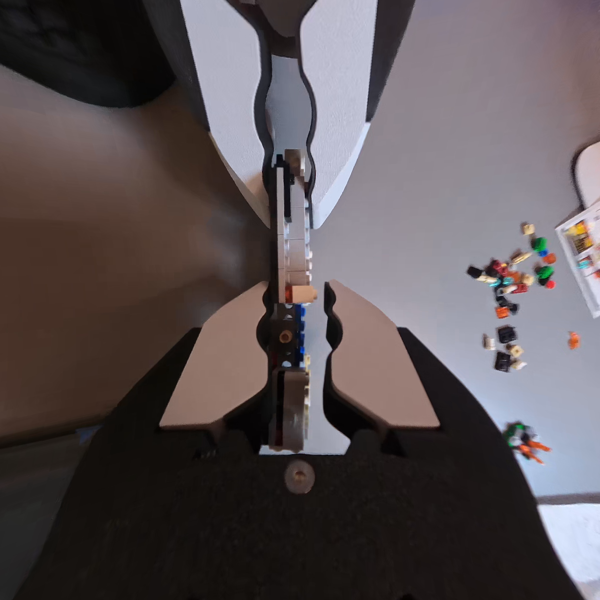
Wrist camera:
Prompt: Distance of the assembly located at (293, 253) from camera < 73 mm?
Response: No.

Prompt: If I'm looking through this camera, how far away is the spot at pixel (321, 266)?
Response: Around 188 mm.

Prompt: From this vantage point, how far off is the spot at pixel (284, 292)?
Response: Around 117 mm.

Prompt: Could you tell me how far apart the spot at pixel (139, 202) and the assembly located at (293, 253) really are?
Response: Around 115 mm.

